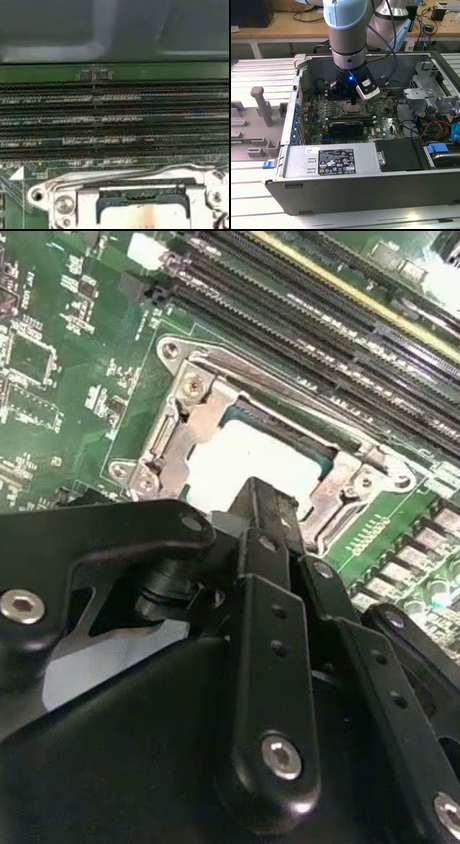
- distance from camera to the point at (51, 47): 0.21 m
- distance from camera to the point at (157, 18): 0.18 m
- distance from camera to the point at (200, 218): 0.20 m
